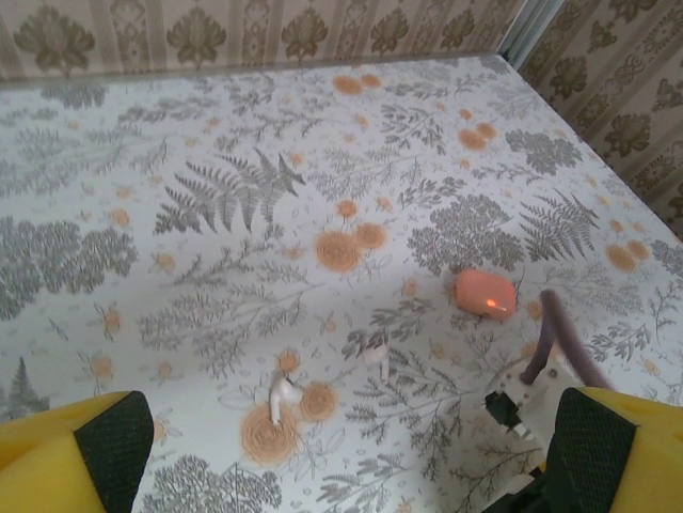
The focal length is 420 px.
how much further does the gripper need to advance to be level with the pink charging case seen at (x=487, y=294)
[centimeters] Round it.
27 centimeters

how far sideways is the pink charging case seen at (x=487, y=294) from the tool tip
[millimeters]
132 millimeters right

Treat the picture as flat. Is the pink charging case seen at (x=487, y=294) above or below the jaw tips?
above

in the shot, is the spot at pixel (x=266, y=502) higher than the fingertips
no

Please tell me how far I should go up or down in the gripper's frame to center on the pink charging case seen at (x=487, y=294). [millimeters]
132 millimeters down

